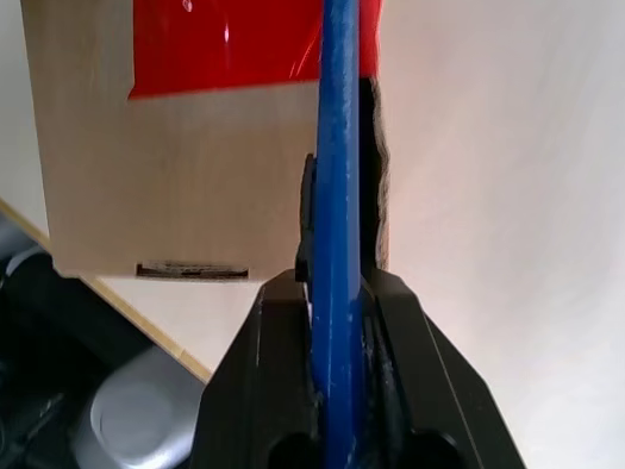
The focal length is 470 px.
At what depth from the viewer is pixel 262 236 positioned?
12.7cm

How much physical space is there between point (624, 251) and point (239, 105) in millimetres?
146

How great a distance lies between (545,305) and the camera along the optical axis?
0.181 m

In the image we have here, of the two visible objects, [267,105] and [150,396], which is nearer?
[267,105]

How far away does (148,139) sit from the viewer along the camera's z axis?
127mm

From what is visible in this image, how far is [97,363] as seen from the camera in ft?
1.163

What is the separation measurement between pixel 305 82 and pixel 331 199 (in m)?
0.060

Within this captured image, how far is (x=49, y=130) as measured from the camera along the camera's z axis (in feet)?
0.421

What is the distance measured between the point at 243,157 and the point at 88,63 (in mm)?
49

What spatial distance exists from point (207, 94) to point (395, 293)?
78mm

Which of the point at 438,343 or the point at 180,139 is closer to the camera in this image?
the point at 438,343

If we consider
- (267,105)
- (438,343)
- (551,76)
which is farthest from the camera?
(551,76)

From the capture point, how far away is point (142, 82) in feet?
0.409

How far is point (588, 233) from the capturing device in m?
0.173

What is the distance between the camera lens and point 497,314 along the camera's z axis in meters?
0.186

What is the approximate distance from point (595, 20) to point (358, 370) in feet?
0.515

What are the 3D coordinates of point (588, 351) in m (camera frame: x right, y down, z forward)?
(0.105, 0.045, 0.181)

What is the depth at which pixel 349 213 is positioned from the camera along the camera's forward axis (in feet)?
0.235

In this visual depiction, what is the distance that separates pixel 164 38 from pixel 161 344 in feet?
0.416

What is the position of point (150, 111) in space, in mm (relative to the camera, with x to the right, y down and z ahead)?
(-44, -33, 126)

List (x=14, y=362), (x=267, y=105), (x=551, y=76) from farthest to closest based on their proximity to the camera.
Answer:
(x=14, y=362)
(x=551, y=76)
(x=267, y=105)

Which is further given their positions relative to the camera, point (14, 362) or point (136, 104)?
point (14, 362)

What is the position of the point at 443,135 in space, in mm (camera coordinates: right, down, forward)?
(49, -37, 177)
